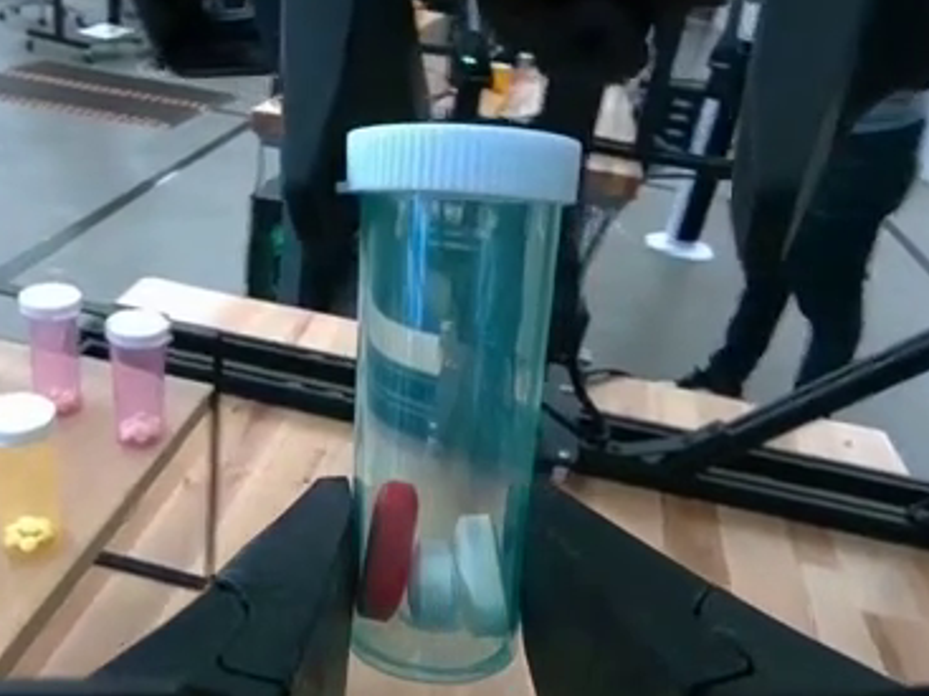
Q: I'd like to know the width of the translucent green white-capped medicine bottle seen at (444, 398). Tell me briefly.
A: Maybe 22 millimeters.
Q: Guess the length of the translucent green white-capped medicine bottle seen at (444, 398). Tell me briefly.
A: I'd put the translucent green white-capped medicine bottle seen at (444, 398) at 62 millimeters.
